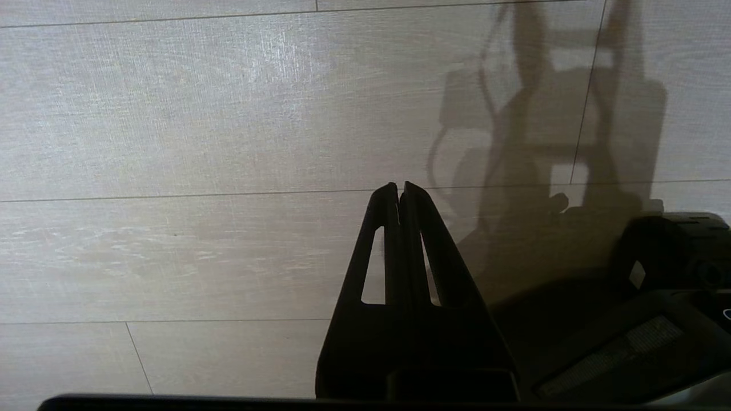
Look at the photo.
<question>Can you tell me which is farther away, the surface at (x=170, y=108) or the surface at (x=119, y=238)? Reply in plain English.</question>
<answer>The surface at (x=119, y=238), I'd say.</answer>
<question>Can you tell me which is farther away, the surface at (x=501, y=286) or the surface at (x=594, y=345)? Reply in plain English.</question>
<answer>The surface at (x=501, y=286), I'd say.</answer>
<question>Can you tell me which is farther away, the surface at (x=195, y=24) or the surface at (x=322, y=285)? Reply in plain English.</question>
<answer>The surface at (x=322, y=285), I'd say.</answer>
<question>How far is the surface at (x=396, y=176) from where the picture was taken? Reply in plain English.</question>
<answer>I'd say 44.7 centimeters.</answer>
